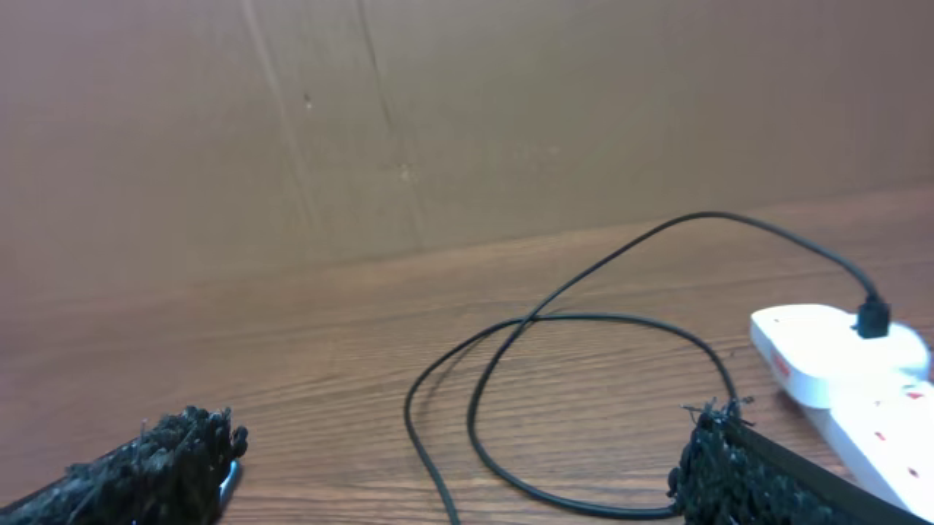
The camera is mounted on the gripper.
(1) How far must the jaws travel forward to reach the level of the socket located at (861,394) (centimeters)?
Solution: Approximately 13.6 cm.
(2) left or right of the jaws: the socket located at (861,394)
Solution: Right.
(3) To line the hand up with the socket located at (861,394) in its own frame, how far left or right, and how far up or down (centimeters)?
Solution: 22.1 cm to the right; 10.5 cm down.
